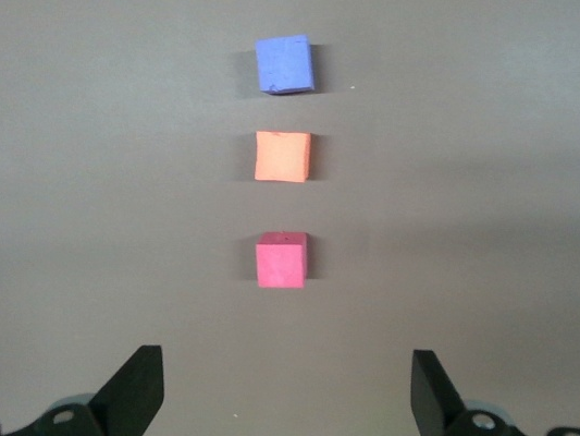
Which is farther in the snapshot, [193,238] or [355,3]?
[193,238]

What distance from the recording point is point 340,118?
0.557 metres

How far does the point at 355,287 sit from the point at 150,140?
35.5cm

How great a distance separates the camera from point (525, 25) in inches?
19.76

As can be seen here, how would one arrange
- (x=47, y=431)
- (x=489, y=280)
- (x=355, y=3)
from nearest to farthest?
(x=47, y=431), (x=355, y=3), (x=489, y=280)

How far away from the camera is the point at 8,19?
1.906 ft

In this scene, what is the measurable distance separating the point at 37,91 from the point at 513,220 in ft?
2.227

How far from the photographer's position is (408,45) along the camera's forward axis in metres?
0.525

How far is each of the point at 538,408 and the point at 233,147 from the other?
1.943 ft

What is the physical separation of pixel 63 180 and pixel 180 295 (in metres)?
0.236

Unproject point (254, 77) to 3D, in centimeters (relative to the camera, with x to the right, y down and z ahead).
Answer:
(-4.7, -18.5, 55.9)

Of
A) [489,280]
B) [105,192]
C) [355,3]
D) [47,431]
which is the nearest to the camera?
[47,431]

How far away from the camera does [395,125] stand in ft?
1.805

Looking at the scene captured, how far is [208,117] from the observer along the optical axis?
579mm

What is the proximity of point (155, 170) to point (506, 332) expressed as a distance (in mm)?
555

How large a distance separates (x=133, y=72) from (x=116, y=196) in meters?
0.175

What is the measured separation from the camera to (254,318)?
2.088 feet

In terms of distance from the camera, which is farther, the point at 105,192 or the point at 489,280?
the point at 105,192

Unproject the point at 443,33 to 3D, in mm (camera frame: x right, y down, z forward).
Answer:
(194, -233, 516)

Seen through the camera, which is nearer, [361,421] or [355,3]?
[355,3]

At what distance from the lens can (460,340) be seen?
0.604 m

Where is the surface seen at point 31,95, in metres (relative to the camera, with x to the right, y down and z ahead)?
(-0.359, -0.170, 0.601)

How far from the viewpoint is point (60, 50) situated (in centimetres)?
58.2
